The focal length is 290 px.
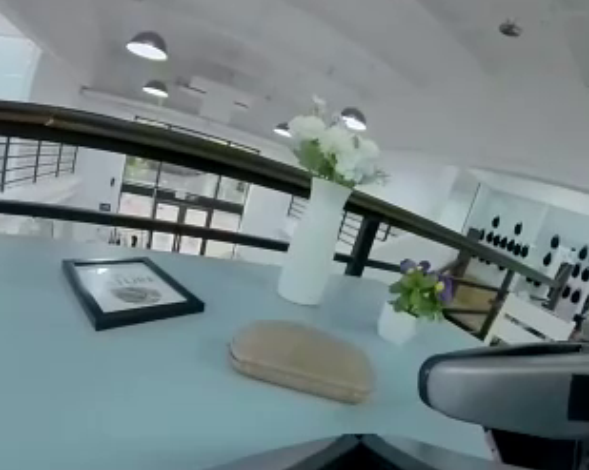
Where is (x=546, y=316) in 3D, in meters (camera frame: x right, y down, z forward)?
(1.137, 0.335, 0.958)

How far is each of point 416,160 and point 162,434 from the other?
5041 mm

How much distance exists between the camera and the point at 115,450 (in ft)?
0.536

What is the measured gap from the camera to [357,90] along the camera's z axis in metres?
4.838

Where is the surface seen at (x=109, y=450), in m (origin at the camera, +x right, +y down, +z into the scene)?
(-0.144, 0.146, 0.162)

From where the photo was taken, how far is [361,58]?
13.428ft

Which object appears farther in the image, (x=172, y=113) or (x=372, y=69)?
(x=172, y=113)

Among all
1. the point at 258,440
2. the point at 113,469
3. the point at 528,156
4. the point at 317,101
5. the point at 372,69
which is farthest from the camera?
the point at 372,69

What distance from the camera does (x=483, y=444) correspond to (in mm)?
228

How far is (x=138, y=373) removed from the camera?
251 millimetres

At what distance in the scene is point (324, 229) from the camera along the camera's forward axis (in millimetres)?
539

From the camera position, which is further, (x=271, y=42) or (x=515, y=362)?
(x=271, y=42)

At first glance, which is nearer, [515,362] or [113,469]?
[515,362]

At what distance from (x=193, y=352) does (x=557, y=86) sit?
4.450 metres

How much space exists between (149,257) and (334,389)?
0.451m

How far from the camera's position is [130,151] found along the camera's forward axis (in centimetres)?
66.4

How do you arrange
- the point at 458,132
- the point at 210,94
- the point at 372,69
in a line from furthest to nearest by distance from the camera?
the point at 210,94, the point at 372,69, the point at 458,132

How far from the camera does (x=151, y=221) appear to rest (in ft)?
2.430

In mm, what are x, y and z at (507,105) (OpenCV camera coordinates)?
(2714, -1881, 3122)

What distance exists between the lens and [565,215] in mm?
3352

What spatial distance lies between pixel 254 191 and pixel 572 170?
218.42 inches

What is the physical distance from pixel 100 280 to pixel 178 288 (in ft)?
0.384

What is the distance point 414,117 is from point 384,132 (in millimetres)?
683
